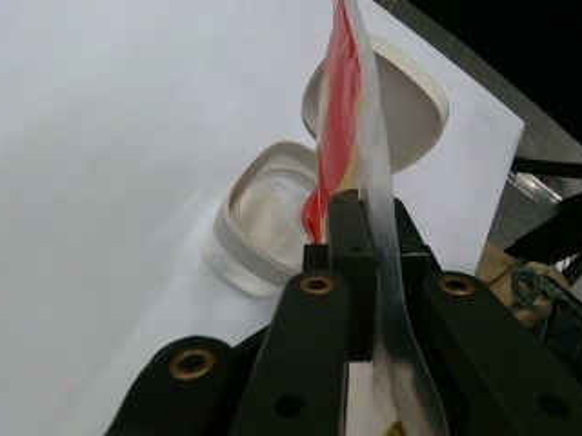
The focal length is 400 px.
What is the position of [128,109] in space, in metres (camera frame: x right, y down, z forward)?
(-0.128, -0.086, 0.323)

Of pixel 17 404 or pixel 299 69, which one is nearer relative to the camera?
pixel 17 404

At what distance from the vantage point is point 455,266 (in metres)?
0.374

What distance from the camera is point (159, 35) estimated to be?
1.152ft

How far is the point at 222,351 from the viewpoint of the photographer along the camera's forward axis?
0.206 feet

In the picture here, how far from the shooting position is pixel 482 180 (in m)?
0.417

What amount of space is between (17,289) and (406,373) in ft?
0.897

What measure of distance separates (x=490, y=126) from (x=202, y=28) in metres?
0.329

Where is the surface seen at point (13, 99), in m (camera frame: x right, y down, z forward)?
(-0.199, -0.086, 0.300)

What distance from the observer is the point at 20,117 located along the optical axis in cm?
29.7

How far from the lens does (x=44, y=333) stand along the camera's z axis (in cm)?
26.2

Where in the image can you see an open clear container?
(259,218)

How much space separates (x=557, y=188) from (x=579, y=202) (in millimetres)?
1100

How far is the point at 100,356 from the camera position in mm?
266

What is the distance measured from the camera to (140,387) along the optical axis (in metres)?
0.057

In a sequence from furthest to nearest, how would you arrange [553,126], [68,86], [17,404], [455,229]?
[553,126] → [455,229] → [68,86] → [17,404]

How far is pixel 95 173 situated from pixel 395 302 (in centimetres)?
28.0

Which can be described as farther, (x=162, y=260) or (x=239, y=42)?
(x=239, y=42)
